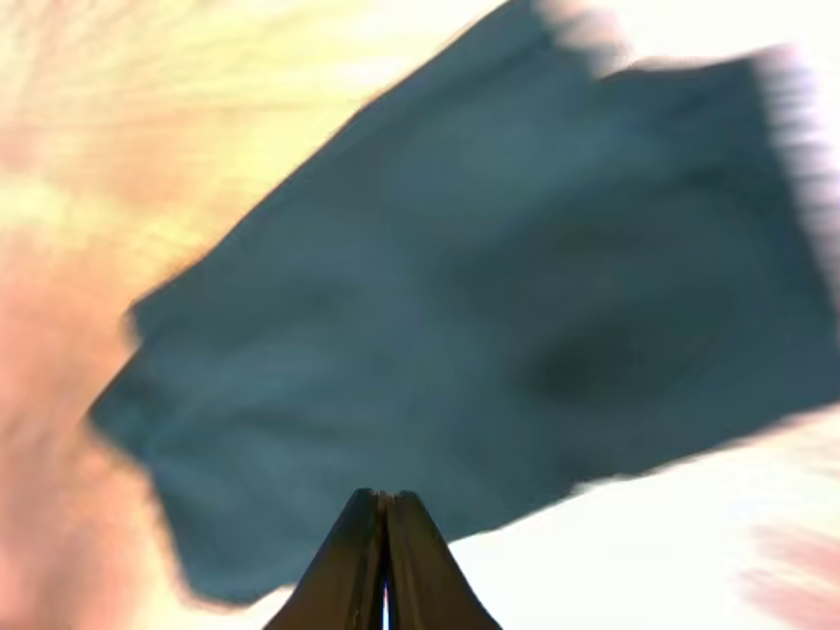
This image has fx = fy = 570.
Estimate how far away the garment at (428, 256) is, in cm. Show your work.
Real span ≈ 18.9 cm
Opposite edges: (371, 102), (524, 514)
Span in the image = √((524 - 371)² + (514 - 102)²) = 439 px
Depth = focal length · real span / span in the image = 570 · 18.9 / 439 = 24.5 cm
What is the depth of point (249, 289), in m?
0.286
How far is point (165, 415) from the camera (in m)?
0.321
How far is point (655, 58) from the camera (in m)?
0.199
